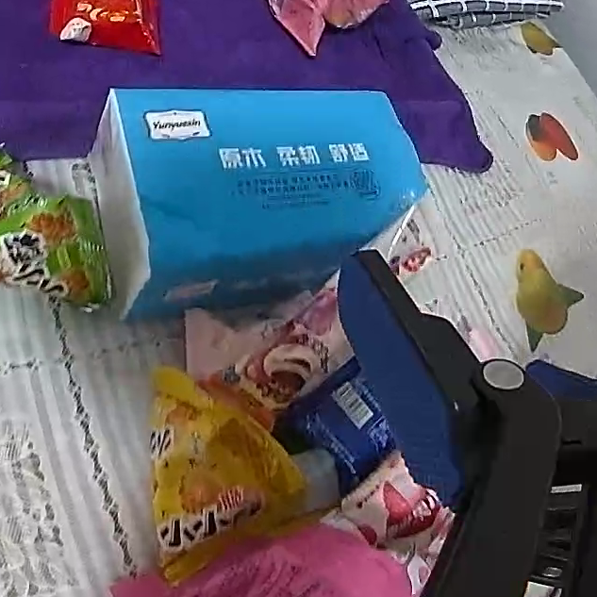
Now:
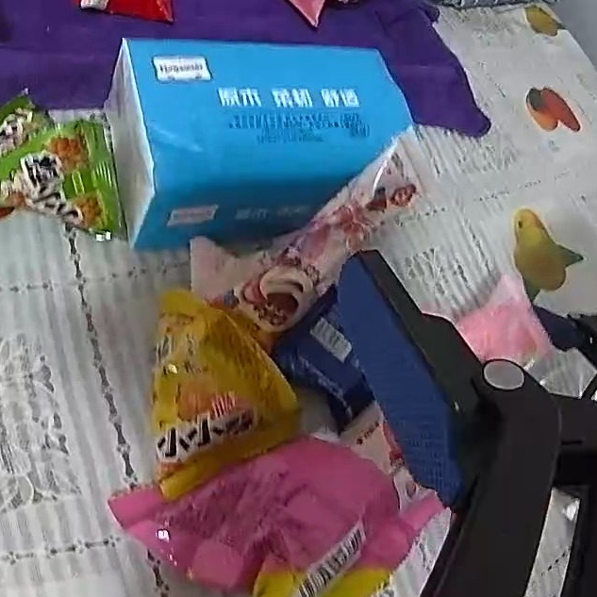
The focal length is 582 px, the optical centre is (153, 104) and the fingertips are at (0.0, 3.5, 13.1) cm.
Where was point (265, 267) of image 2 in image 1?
[268, 343]
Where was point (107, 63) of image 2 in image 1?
[92, 113]
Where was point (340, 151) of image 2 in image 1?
[350, 214]
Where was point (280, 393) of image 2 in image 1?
[288, 478]
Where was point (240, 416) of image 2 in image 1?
[248, 506]
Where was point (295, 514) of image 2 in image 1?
out of view
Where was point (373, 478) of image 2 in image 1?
[388, 569]
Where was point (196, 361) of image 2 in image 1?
[203, 459]
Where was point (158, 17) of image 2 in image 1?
[145, 49]
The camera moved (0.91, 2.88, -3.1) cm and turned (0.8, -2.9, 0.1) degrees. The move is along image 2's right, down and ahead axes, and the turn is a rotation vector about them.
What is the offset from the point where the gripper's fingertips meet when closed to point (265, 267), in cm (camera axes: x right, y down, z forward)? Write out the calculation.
In image 1: (268, 343)
Lens distortion: too large to triangulate
Depth ≈ 25.3 cm
Right of the camera ≈ 5.1 cm
Down from the camera ≈ 7.4 cm
Offset = (right, down, depth) - fingertips = (5.1, 7.4, 25.3) - (0.0, 3.5, 13.1) = (5.1, 3.9, 12.2) cm
Between the fingers? no
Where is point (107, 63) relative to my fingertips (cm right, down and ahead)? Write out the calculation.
In image 1: (92, 113)
Lens distortion: small
Corrected for the turn = (92, 113) rotated by (-0.8, 2.9, -0.1) degrees = (122, 121)
Parallax in y = 121 - 63 = 58 px
Pixels from centre = 121 - 104 = 17 px
Depth = (focal length × move down - pixels from centre × move ahead) / parallax = (582 × 2.88 - 17 × (-3.1)) / 58 = (1676.16 - (-52.7)) / 58 = 1728.86 / 58 = 29.8 cm
Right of the camera = (x - centre x) × depth / focal length = (107 - 153) × 29.8 / 582 = -2.4 cm
Down from the camera = (y - centre y) × depth / focal length = (63 - 104) × 29.8 / 582 = -2.1 cm
Offset = (right, down, depth) - fingertips = (-2.4, -2.1, 29.8) - (0.0, 3.5, 13.1) = (-2.4, -5.6, 16.7) cm
Between the fingers? no
